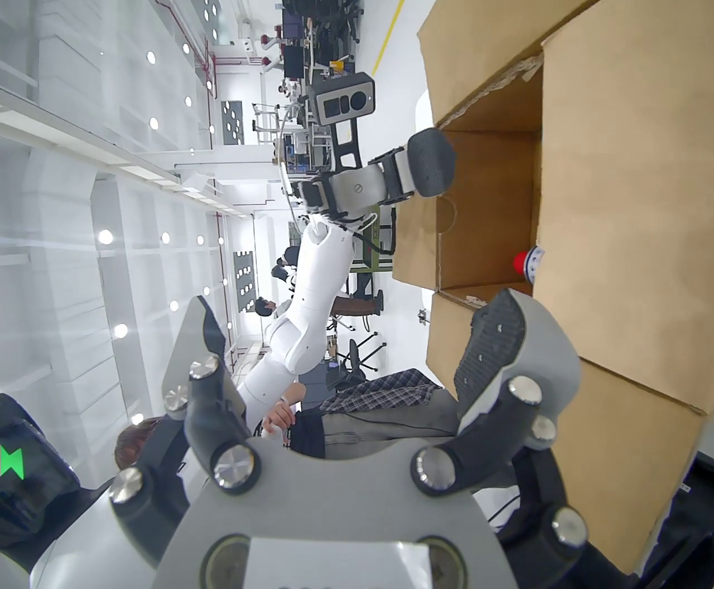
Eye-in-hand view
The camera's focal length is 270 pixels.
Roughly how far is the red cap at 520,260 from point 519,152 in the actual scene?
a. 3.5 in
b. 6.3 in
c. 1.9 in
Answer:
b
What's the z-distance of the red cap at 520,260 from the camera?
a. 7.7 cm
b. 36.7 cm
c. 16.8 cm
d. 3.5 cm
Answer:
b
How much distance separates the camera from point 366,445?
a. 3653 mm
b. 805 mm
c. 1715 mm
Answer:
b
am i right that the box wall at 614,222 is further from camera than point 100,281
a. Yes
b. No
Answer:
b
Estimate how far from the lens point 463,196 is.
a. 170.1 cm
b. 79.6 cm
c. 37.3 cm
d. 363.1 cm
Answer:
c
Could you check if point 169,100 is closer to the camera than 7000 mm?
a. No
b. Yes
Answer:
b
